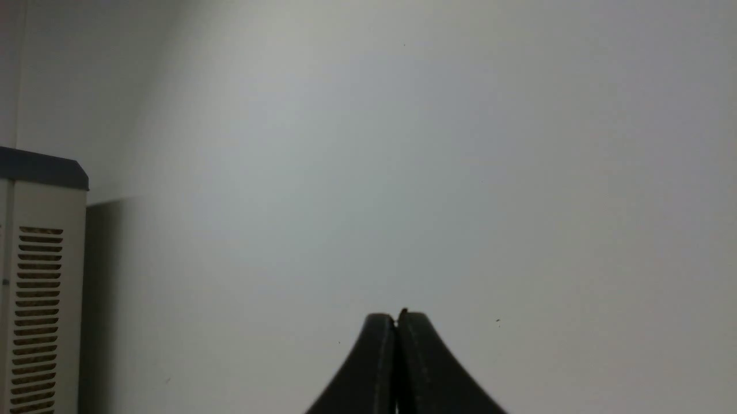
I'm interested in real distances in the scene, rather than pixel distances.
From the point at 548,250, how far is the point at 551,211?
5.0 centimetres

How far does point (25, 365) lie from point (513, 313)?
89.8 cm

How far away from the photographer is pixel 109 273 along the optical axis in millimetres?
1172

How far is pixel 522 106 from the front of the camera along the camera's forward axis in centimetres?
68.8

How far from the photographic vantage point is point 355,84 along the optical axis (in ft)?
2.76

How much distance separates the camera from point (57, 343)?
1.03 meters

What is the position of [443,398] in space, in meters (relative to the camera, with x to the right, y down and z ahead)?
(0.010, 0.028, 0.079)

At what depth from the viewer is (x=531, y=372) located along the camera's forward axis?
64.9 cm

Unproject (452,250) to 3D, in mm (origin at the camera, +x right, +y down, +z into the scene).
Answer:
(100, 47, 721)

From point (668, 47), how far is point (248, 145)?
0.68 metres

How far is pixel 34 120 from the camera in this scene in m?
1.43

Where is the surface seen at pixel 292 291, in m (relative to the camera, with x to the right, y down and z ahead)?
(-0.146, 0.126, 0.873)

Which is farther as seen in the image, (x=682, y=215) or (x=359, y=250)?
(x=359, y=250)

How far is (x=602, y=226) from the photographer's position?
620 millimetres

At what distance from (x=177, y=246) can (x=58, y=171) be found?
0.28 metres

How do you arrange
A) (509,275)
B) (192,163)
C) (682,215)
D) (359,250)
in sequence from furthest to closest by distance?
(192,163) → (359,250) → (509,275) → (682,215)

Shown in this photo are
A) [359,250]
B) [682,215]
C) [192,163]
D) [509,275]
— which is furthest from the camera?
[192,163]

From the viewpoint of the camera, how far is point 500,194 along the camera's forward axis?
69.2cm

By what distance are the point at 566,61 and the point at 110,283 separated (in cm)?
103.3

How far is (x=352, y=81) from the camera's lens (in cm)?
84.7

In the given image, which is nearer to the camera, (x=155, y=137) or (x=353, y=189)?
(x=353, y=189)

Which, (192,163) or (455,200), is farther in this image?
(192,163)

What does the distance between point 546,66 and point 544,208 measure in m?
0.18
